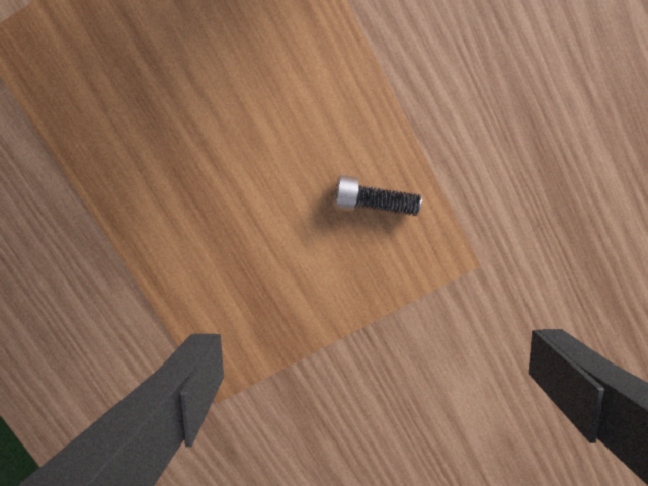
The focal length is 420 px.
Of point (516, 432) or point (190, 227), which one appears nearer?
point (190, 227)

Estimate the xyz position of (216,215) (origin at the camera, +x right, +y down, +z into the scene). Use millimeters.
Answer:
(-79, -20, 308)

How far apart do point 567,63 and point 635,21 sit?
5.1 centimetres

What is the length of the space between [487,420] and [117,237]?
32.1 cm

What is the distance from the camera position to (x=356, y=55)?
287 mm

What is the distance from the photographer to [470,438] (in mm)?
343

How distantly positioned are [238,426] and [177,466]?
6.3 cm

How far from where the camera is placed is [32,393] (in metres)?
0.336

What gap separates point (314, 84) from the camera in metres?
0.291

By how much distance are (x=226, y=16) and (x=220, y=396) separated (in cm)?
27.9

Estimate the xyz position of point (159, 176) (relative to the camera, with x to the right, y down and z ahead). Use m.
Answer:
(-0.118, -0.048, 0.302)

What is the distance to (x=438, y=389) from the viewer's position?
33.5 cm

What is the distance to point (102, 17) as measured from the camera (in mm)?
283

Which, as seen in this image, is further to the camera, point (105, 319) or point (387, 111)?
point (105, 319)

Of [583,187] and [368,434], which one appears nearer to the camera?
[583,187]

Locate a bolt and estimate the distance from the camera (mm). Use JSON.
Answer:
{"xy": [373, 197], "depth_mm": 286}

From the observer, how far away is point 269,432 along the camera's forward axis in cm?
34.2

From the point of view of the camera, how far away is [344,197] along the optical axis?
0.921 feet
